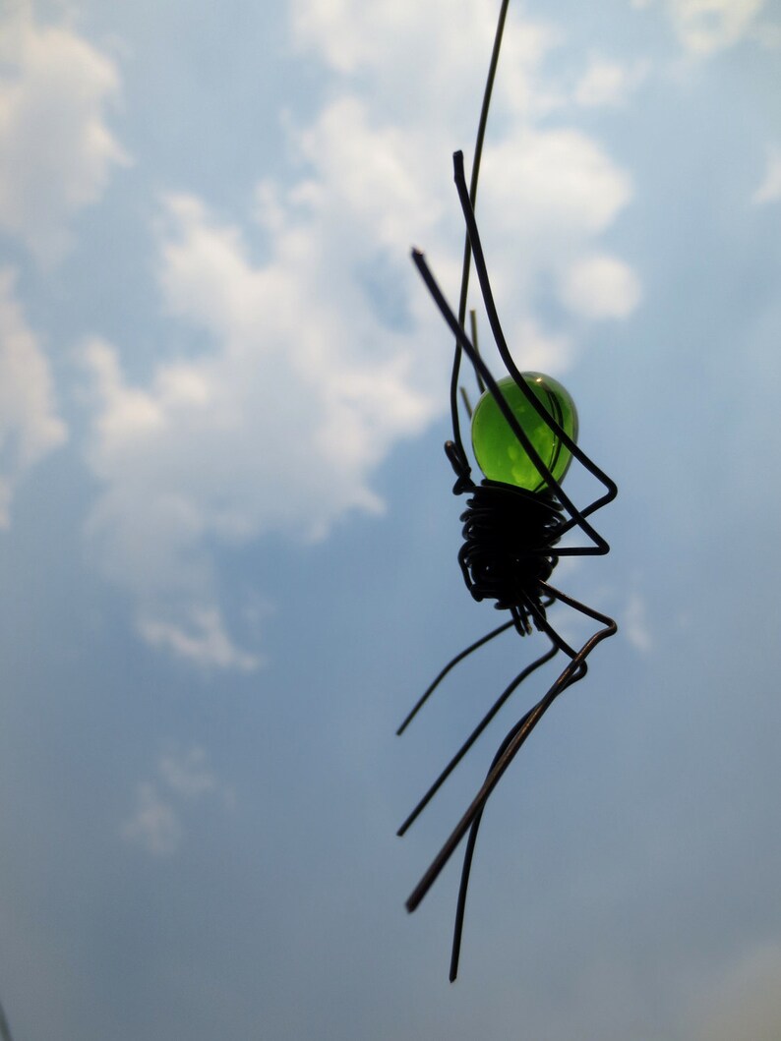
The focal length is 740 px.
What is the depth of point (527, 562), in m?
0.095
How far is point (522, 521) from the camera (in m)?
0.094
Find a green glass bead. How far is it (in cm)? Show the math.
Position in the image: (540, 435)
Edge pixels: (495, 480), (555, 380)
Span in pixels = √((555 − 495)² + (480 − 380)²) = 117 px
True span ≈ 1.6 cm
Distance = focal length × true span / span in pixels = 740 × 1.6 / 117 = 10.1 cm
